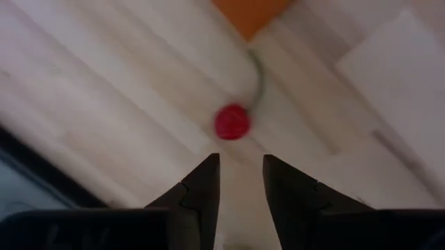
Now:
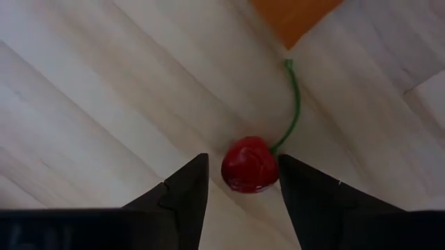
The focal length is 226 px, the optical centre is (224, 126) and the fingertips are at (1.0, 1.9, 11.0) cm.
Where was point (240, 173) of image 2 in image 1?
[226, 129]
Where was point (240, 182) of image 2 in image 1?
[226, 134]
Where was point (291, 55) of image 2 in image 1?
[251, 46]
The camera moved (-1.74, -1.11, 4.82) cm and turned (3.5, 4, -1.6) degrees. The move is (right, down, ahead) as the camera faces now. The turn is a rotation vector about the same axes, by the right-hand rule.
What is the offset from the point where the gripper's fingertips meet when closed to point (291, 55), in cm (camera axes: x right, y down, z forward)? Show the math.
Match in image 1: (251, 46)
Lens distortion: small
With the camera's turn undone = (251, 46) rotated by (-3.5, -4, 1.6) degrees = (237, 62)
Disparity in x = 237 - 291 = -54 px
Pixels from centre = 237 - 224 = 13 px
Depth = (focal length × move right - pixels from centre × move ahead) / disparity = (226 × (-1.74) - 13 × 4.82) / (-54) = (-393.24 - 62.66) / (-54) = -455.9 / (-54) = 8.4 cm
Right of the camera = (x - centre x) × depth / focal length = (291 - 224) × 8.4 / 226 = 2.5 cm
Down from the camera = (y - centre y) × depth / focal length = (55 - 126) × 8.4 / 226 = -2.6 cm
From the fingertips = (right, down, depth) - fingertips = (2.5, -2.6, 8.4) - (1.0, 1.9, 11.0) = (1.5, -4.5, -2.6) cm
Between the fingers? no
